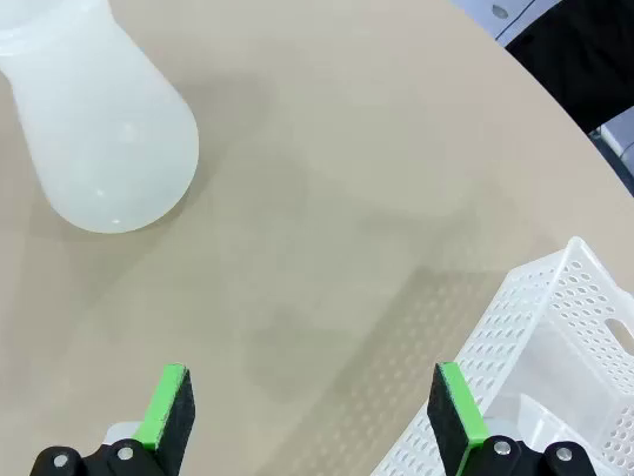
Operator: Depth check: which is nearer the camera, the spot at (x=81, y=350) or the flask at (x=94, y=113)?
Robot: the flask at (x=94, y=113)
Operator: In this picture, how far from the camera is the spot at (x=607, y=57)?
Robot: 653mm, roughly.
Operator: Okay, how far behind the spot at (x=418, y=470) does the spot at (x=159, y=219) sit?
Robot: The spot at (x=159, y=219) sits 48mm further back.
